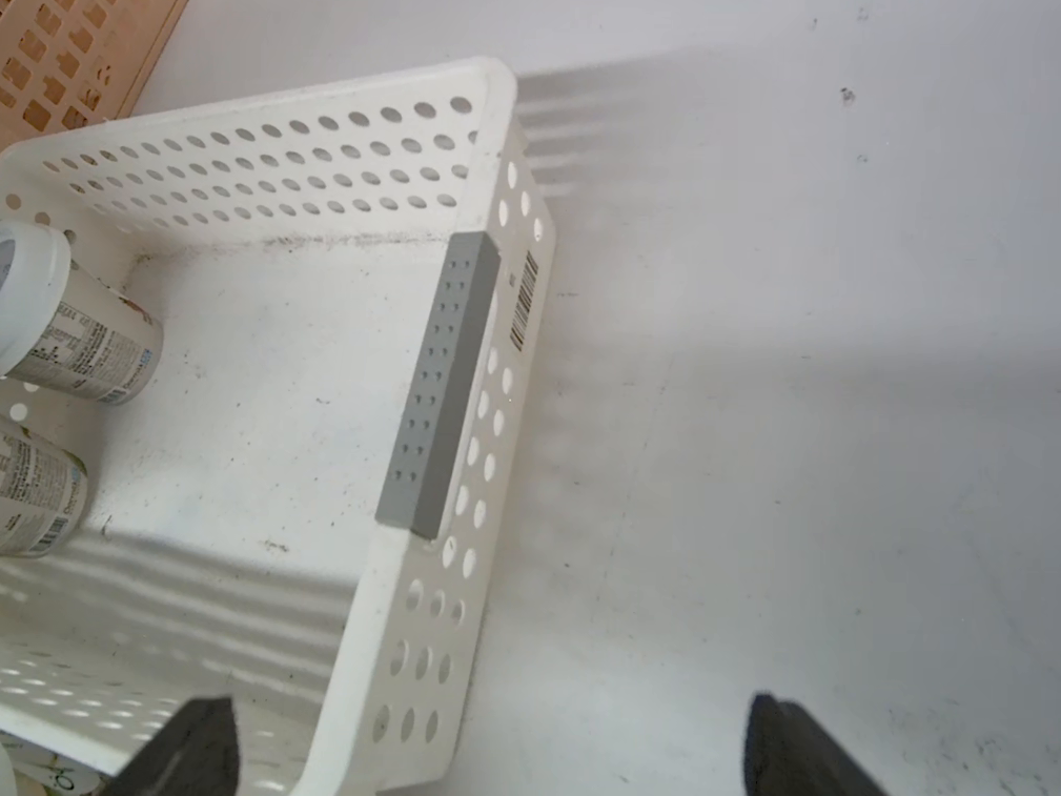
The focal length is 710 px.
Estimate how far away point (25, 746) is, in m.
0.240
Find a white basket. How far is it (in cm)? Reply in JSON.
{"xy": [233, 578], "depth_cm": 28.7}
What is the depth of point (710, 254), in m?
0.264
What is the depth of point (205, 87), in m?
0.477
